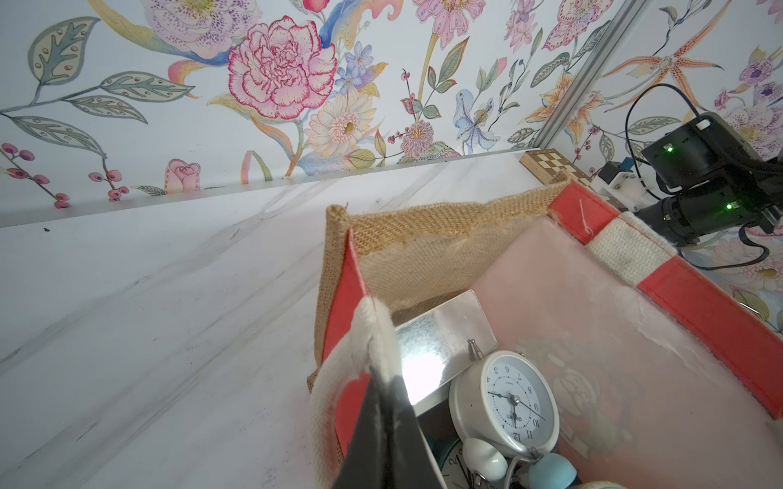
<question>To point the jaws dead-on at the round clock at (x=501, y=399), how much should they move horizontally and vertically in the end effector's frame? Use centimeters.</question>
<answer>Move the gripper 8.9 cm right and 11.4 cm down.</answer>
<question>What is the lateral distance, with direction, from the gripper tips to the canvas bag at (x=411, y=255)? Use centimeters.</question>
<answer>About 1.6 cm right.</answer>
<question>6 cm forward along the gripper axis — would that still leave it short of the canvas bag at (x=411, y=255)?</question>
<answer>Yes.</answer>
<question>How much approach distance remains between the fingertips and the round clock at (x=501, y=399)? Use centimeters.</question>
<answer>7.5 cm ahead.</answer>
